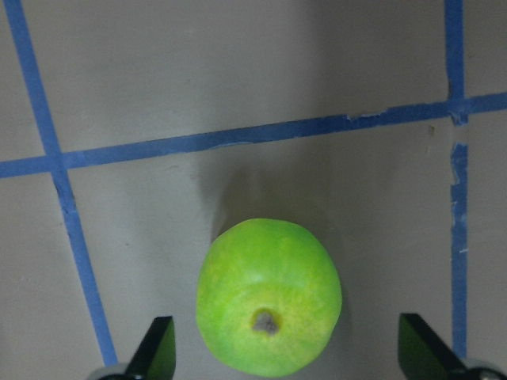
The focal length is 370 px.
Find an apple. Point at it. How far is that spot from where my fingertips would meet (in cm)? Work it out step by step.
Where the fingertips would meet: pixel (284, 323), depth ≈ 16.0 cm
Apple: pixel (268, 302), depth ≈ 17.0 cm
Forward = object depth − fingertip depth = 17.0 − 16.0 = 1.0 cm
Right of the fingertips ≈ -0.7 cm
Down from the fingertips ≈ -0.6 cm
Total distance = √(forward² + right² + down²) = √(1.0² + (-0.7)² + (-0.6)²) = 1.4 cm
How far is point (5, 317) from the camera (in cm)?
24.8
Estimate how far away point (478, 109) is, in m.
0.210
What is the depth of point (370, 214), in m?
0.227
